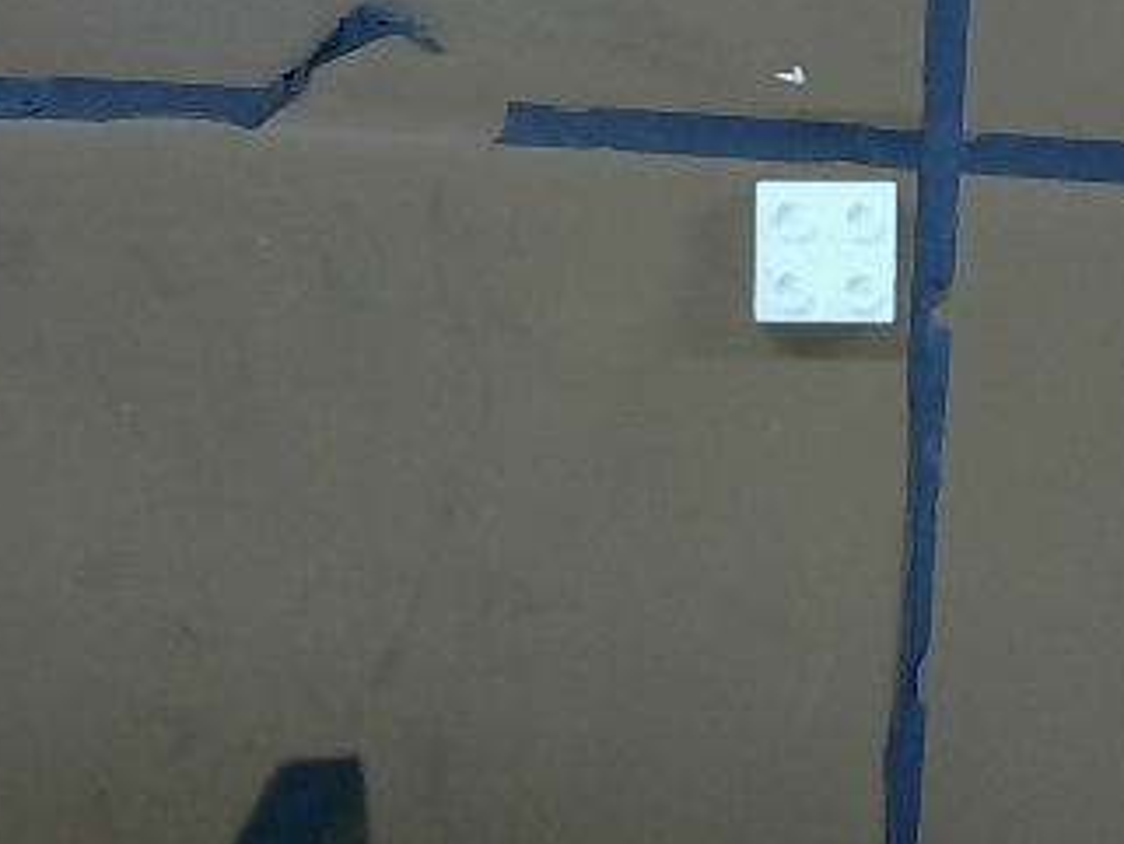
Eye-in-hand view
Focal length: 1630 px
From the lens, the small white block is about 14 inches away.
